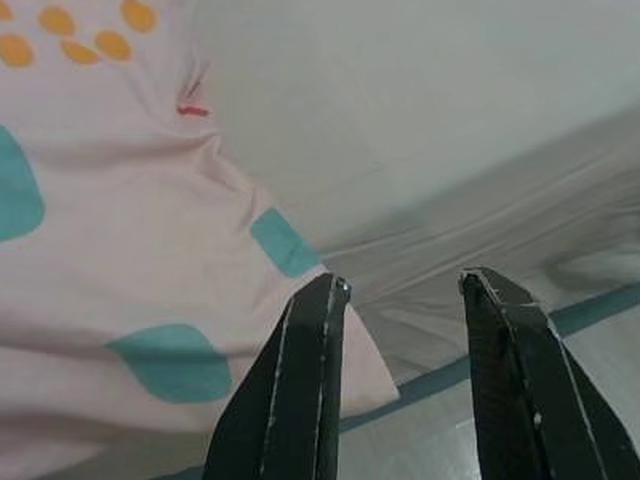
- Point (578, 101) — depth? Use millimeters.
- around 341 mm
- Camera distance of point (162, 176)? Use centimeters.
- around 25.9 cm
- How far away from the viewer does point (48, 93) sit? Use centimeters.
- around 25.4 cm
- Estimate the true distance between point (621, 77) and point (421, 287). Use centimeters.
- around 16.2 cm
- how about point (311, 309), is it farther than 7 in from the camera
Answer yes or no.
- no
